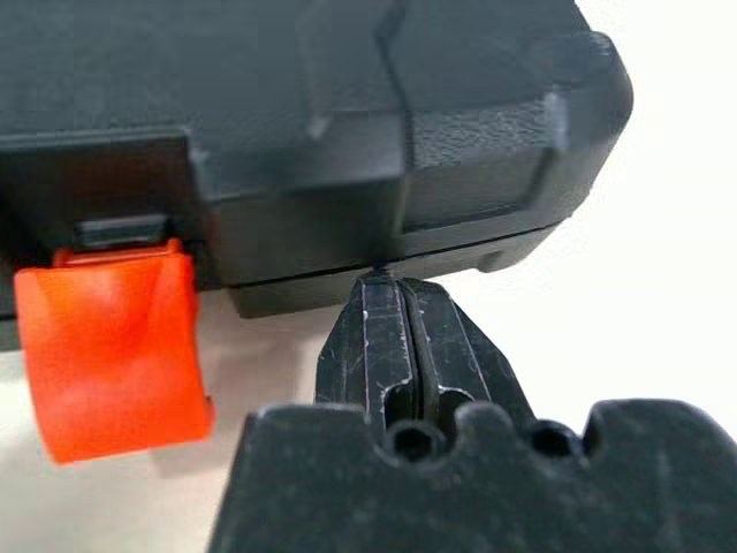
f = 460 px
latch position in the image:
111,347
